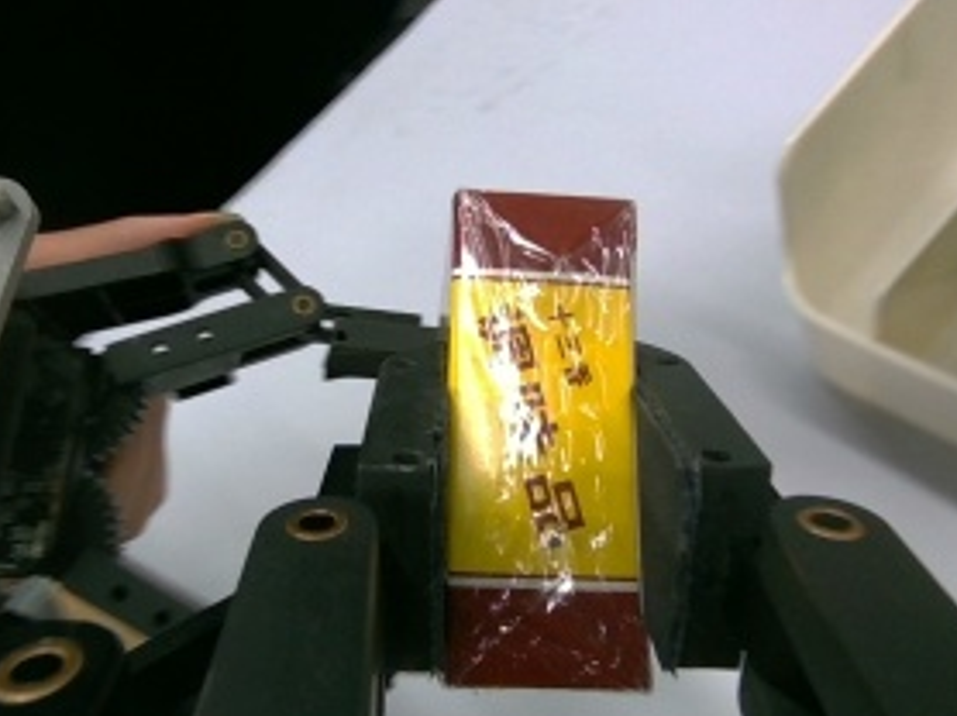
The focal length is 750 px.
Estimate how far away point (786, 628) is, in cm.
6.4
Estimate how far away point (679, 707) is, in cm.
22.6
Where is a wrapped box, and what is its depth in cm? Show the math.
Position in the image: (545, 421)
Edge pixels: (535, 199), (549, 687)
Size in the image = √((549 − 535)² + (687 − 199)²) = 488 px
Physical size ≈ 6.5 cm
Distance from the camera = focal length × physical size / size in the image = 750 × 6.5 / 488 = 10.0 cm
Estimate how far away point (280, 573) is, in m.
0.063
